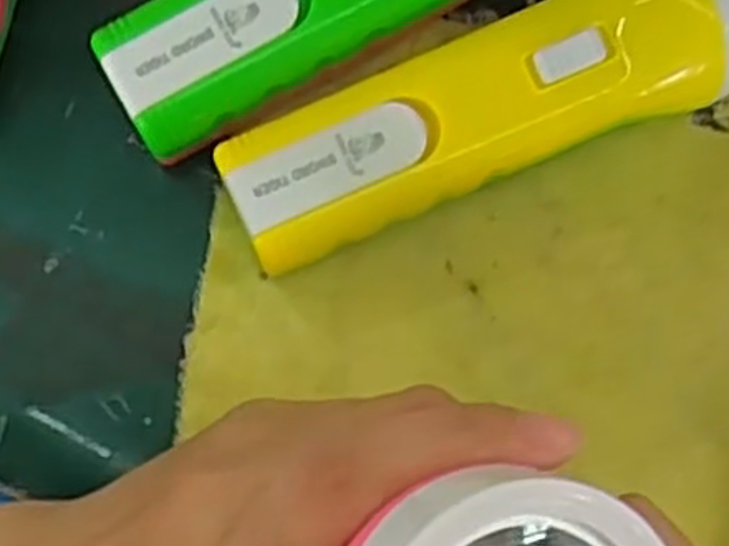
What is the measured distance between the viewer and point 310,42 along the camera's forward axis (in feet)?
1.004

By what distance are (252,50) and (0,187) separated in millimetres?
92

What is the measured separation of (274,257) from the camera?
0.301m

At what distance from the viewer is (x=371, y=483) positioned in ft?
0.557

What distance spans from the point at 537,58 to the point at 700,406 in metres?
0.118

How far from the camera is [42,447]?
1.025ft

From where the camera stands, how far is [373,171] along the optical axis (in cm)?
29.9

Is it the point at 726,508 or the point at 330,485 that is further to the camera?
the point at 726,508

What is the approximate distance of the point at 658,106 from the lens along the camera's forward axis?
1.054 ft

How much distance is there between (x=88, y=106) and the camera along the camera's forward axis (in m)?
0.330

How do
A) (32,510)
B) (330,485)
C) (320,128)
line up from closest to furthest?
(330,485), (32,510), (320,128)

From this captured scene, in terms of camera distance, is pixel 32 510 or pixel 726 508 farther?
pixel 726 508

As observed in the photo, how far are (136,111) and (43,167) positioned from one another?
1.80 inches

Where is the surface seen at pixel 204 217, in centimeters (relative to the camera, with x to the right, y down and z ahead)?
(-5.1, -1.7, 32.7)

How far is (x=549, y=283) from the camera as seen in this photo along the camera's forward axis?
33.2 cm

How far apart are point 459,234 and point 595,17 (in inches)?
2.99

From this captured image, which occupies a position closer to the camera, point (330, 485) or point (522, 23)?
point (330, 485)

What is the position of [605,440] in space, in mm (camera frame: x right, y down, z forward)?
(76, 53, 323)

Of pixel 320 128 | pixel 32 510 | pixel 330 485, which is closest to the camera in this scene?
pixel 330 485

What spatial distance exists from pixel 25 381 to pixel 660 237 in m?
0.206

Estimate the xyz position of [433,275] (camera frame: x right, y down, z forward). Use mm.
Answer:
(22, 1, 331)

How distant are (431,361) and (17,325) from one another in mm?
130

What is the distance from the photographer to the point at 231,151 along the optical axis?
0.997ft
